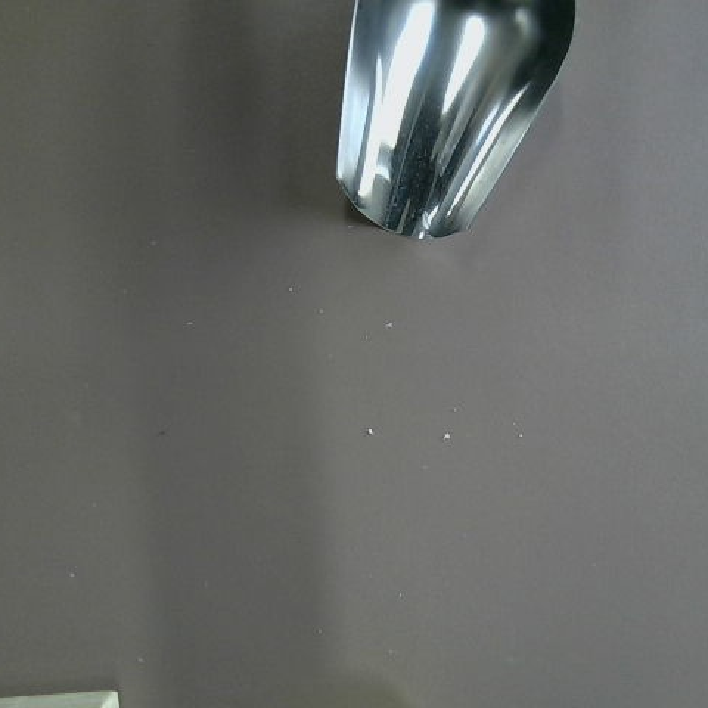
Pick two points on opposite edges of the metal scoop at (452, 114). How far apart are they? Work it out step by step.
Physical span ~ 8.4 cm
Edge pixels: (344, 104), (530, 122)
Span in pixels = sqrt((530 - 344)**2 + (122 - 104)**2) = 187 px
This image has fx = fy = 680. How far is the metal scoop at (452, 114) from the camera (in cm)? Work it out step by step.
Depth = focal length * physical span / span in pixels = 680 * 8.4 / 187 = 30.5 cm
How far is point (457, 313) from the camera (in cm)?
34.4
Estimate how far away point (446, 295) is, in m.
0.34
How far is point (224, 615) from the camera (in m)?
0.35
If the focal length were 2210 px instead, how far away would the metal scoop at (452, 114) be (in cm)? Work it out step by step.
Depth = focal length * physical span / span in pixels = 2210 * 8.4 / 187 = 99.3 cm
